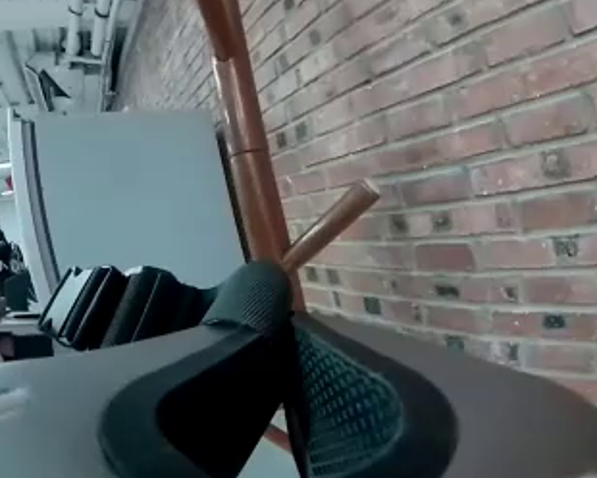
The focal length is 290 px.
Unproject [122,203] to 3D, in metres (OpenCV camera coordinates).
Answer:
(-0.430, -0.073, 0.644)

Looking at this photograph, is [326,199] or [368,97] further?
[326,199]

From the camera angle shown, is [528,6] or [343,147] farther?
[343,147]

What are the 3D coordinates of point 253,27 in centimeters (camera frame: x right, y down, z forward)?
(-12.1, -54.8, 63.0)

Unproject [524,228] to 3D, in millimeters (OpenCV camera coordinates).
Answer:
(317, -2, 353)

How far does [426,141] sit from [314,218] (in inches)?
12.85

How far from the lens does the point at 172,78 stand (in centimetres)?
112.9

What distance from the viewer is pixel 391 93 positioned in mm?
431

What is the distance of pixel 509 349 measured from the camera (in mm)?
421

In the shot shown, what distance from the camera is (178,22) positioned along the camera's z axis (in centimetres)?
95.6

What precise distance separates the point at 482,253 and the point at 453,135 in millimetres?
186

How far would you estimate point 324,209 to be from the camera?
25.44 inches

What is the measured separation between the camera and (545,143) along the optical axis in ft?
0.964

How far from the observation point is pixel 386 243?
1.802ft

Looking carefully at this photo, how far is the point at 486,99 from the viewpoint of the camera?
0.328 m

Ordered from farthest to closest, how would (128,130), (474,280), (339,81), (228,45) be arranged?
1. (128,130)
2. (339,81)
3. (474,280)
4. (228,45)

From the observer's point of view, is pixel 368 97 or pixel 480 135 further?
pixel 368 97

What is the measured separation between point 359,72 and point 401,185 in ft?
0.721

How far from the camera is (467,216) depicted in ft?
1.354

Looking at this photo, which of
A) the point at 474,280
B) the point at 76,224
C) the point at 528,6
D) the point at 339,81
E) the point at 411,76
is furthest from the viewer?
the point at 76,224

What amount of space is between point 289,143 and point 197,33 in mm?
650

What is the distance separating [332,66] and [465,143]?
0.296 m

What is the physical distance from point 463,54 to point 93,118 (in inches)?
31.07
